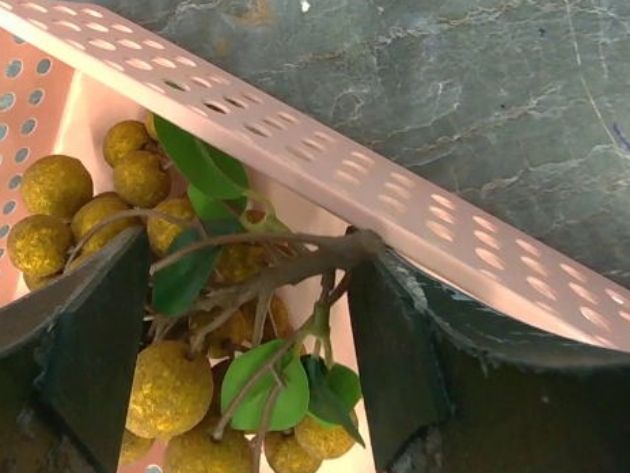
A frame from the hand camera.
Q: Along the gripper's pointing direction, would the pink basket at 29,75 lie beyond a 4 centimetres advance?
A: yes
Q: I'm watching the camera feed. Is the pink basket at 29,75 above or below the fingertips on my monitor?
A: above
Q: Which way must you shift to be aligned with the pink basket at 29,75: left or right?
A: left
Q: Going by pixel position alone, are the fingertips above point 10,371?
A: yes
